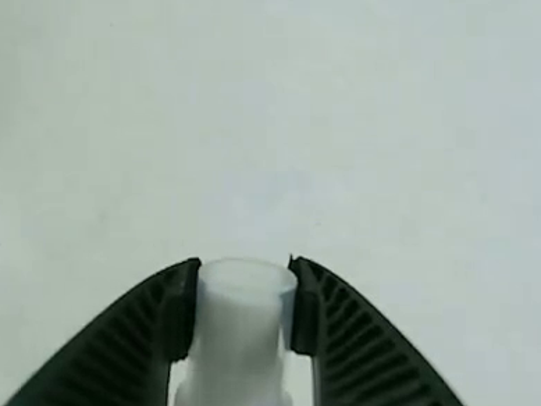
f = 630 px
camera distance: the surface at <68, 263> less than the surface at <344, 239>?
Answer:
yes
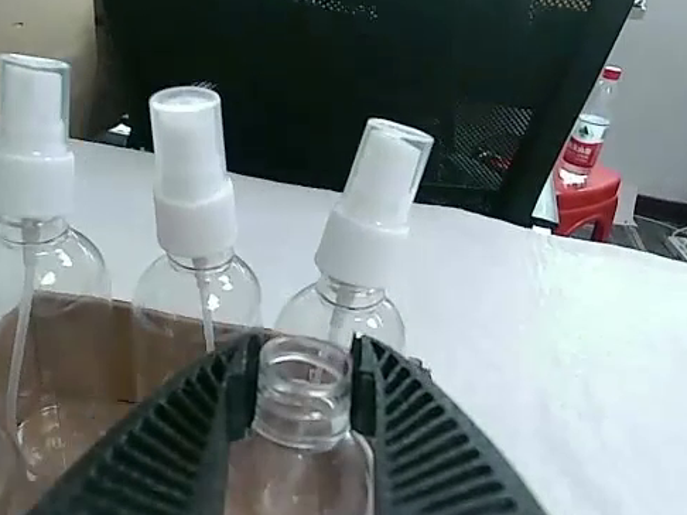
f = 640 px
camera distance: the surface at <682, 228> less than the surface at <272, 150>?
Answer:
no
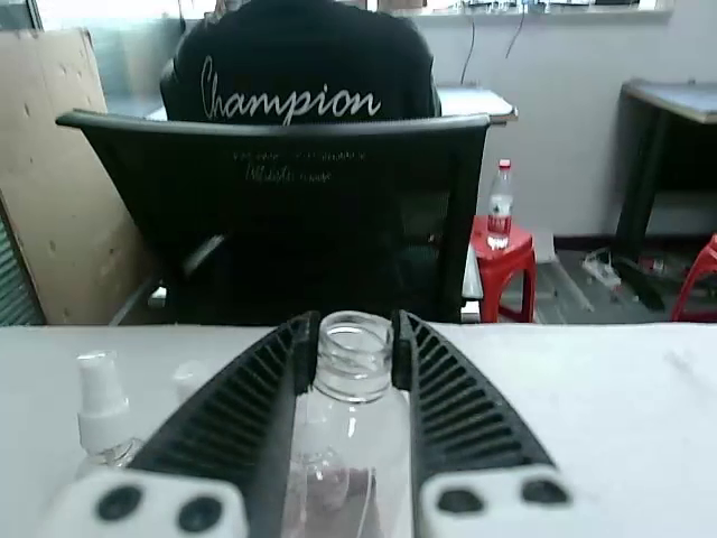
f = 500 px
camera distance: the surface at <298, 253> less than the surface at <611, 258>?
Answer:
yes
